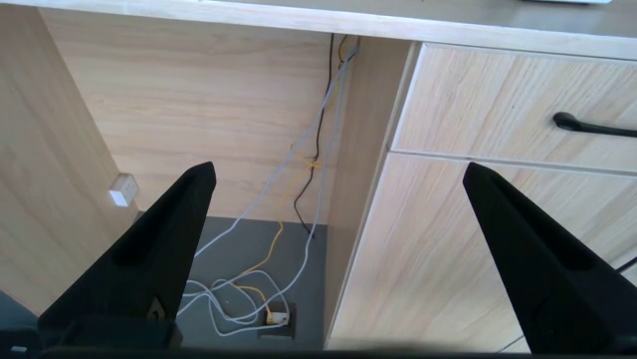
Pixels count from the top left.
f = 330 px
I want to know how far pixel [332, 162] is from the camera. -> Approximately 43 in.
What's the depth to pixel [34, 69]? -> Somewhere near 32 in.
Along the viewing direction, how far away is pixel [15, 195]? -> Pixel [15, 195] sits about 31 in away.
Taking depth into account, what's the distance between pixel [34, 69] and pixel [318, 174]? -> That's roughly 32 in.
How far off is pixel [439, 161] from whoever took this picture? -> Looks like 14 in.
